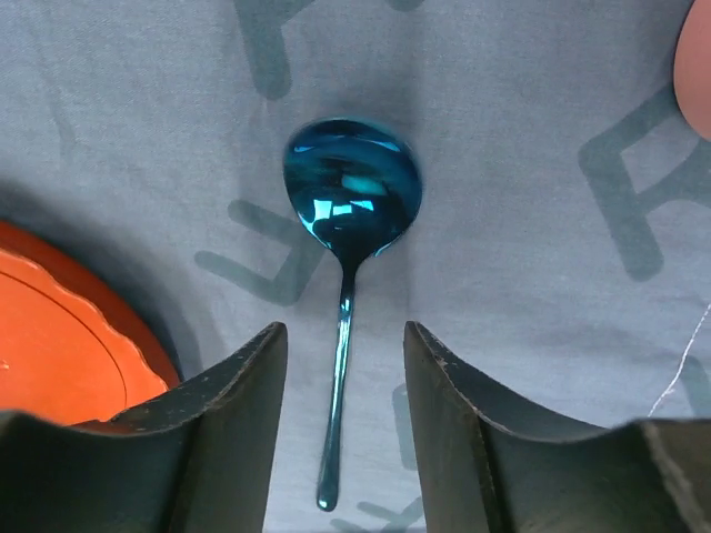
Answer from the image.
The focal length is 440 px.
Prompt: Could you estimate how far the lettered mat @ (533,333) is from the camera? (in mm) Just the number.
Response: 166

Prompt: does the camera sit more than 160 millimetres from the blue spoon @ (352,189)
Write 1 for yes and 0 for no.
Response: 0

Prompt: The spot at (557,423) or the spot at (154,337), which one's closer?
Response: spot at (557,423)

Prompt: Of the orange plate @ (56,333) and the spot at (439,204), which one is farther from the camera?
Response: orange plate @ (56,333)

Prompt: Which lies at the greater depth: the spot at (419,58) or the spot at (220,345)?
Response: spot at (220,345)

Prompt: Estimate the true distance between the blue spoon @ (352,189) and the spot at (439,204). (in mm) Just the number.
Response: 32

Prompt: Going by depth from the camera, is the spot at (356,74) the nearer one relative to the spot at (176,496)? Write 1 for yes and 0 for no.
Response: 0

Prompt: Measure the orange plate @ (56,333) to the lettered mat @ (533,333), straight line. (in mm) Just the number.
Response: 188

